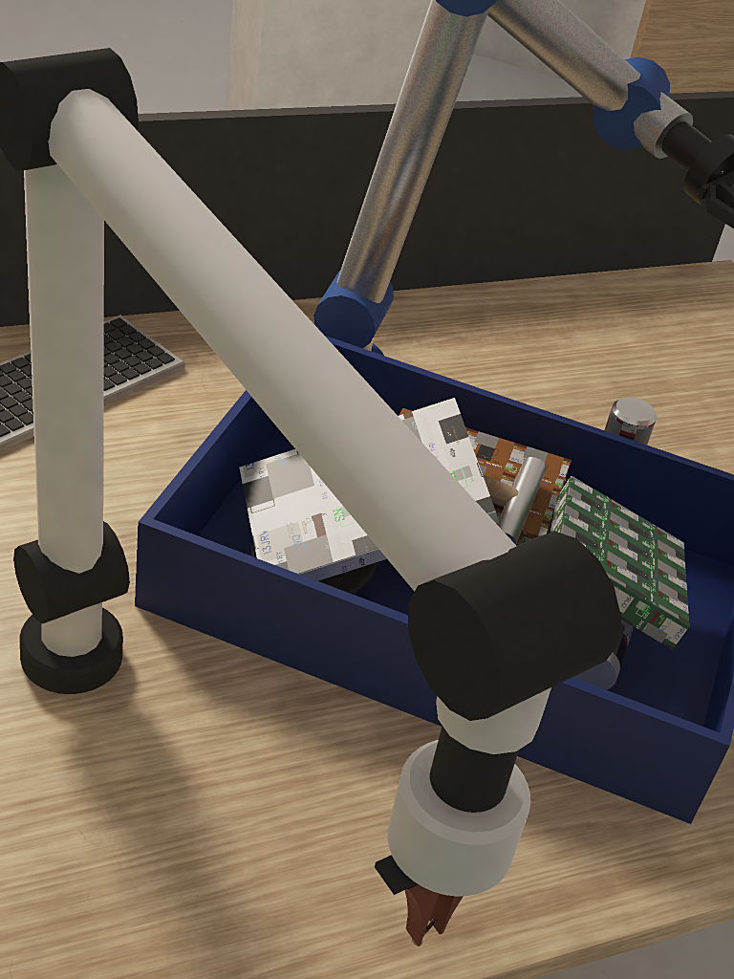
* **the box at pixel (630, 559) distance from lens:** 1.35 meters
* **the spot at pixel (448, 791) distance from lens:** 0.77 meters
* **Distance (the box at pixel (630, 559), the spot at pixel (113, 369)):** 0.70 meters
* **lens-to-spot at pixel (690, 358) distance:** 1.92 meters
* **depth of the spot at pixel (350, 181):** 1.87 meters
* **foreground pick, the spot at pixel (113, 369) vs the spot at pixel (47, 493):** the spot at pixel (47, 493)
